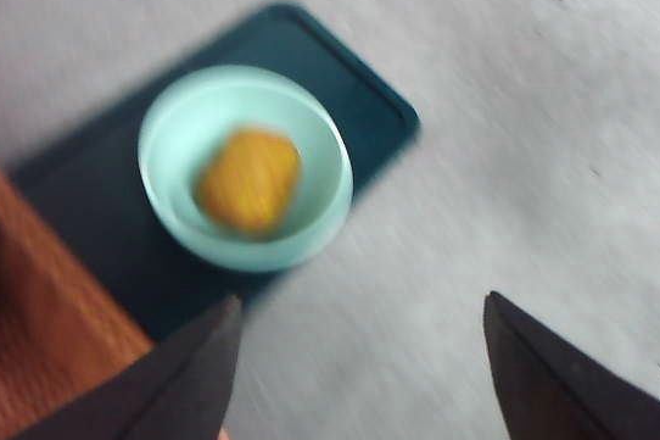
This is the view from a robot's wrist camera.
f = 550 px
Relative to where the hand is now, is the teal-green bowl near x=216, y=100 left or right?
left
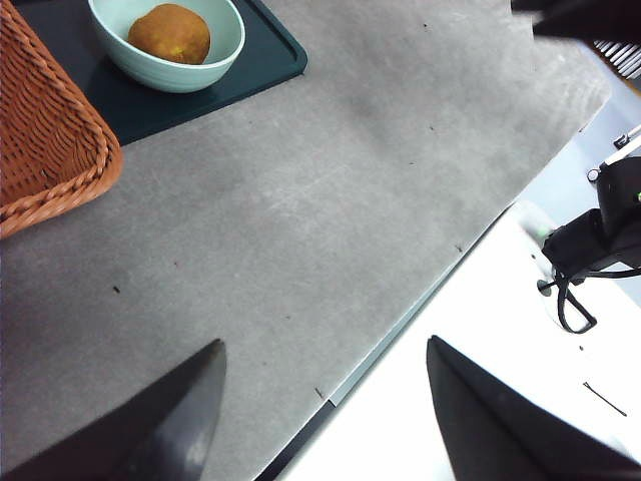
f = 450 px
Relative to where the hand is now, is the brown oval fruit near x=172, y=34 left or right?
left
